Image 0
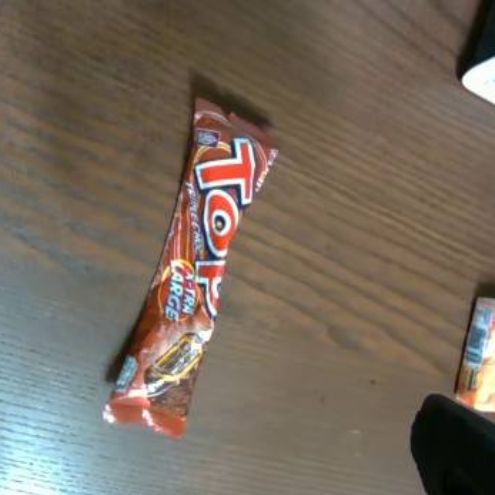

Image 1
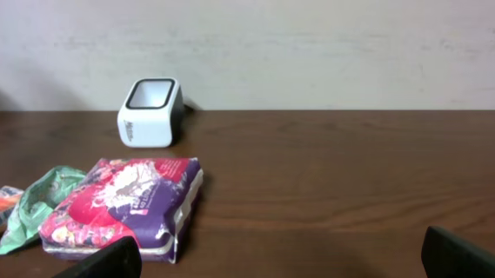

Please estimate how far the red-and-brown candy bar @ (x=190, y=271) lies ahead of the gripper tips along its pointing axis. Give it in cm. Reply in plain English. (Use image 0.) Around 14.2 cm forward.
